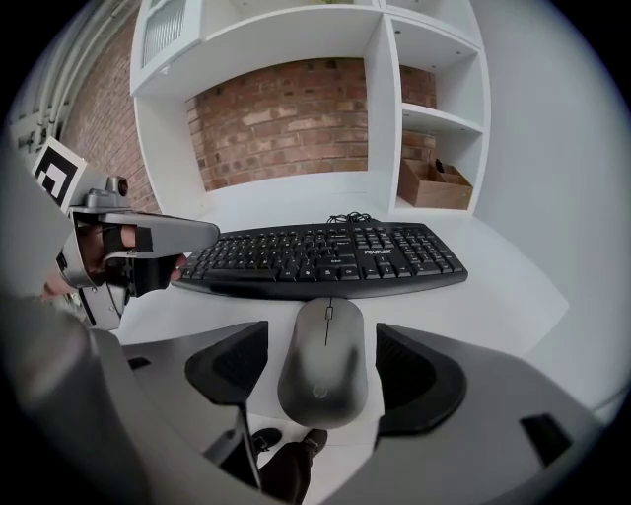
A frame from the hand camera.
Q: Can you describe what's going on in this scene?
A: A gripper is held over a white desk, with its jaws on either side of a grey computer mouse. A black keyboard lies just beyond it, and white shelving stands in front of a brick-patterned background. A second gripper-like device is held in a hand on the left.
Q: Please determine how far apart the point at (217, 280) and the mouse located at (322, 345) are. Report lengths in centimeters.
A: Estimated: 16.2 cm.
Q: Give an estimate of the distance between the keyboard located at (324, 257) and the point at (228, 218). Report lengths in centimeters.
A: Roughly 38.3 cm in a straight line.
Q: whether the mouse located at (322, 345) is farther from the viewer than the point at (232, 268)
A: no
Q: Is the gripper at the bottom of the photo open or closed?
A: Open
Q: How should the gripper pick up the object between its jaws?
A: Close the jaws gently on both sides of its body, without pressing down on the buttons or wheel.
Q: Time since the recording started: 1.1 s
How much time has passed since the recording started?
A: 1.1 s
